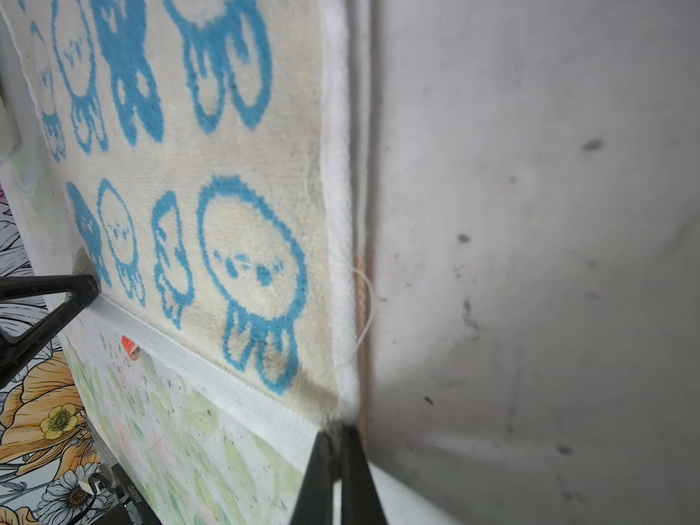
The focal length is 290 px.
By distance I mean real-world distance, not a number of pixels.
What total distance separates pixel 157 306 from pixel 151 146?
3.22 inches

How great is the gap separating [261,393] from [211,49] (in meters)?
0.11

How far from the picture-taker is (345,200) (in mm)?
71

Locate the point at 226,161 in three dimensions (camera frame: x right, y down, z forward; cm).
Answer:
(-3.9, -2.9, 9.2)

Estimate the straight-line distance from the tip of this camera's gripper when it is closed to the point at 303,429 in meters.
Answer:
0.02

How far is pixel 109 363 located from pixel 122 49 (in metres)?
0.30

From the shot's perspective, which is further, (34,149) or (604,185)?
(34,149)

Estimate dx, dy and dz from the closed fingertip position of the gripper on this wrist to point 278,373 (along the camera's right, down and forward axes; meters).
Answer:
(-0.022, -0.017, 0.014)

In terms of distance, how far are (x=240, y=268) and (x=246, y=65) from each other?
0.06m

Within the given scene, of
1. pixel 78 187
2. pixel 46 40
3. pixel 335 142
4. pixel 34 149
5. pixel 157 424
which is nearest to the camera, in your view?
pixel 335 142

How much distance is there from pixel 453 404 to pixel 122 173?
0.572ft

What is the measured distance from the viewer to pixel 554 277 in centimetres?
5.3

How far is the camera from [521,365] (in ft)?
0.20

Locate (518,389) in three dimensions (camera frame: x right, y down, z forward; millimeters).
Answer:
(35, 25, 61)

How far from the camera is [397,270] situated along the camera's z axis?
2.80 inches

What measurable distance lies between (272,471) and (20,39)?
0.31 meters

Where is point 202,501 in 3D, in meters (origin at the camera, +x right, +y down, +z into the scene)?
(-0.116, 0.175, 0.217)

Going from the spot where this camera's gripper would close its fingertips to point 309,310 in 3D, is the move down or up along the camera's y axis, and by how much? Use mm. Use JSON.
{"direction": "up", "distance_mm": 41}

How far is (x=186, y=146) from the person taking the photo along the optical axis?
104 millimetres

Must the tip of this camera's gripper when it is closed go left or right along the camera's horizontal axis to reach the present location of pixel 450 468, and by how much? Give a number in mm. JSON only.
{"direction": "right", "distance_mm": 31}

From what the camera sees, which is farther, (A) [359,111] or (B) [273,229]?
(B) [273,229]

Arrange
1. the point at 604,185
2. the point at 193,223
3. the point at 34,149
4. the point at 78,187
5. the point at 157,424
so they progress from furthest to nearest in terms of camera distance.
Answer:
1. the point at 34,149
2. the point at 157,424
3. the point at 78,187
4. the point at 193,223
5. the point at 604,185

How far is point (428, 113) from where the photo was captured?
0.192ft

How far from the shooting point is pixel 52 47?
16.6 cm

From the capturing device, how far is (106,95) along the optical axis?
0.14 m

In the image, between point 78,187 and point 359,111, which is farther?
point 78,187

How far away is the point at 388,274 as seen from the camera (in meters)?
0.07
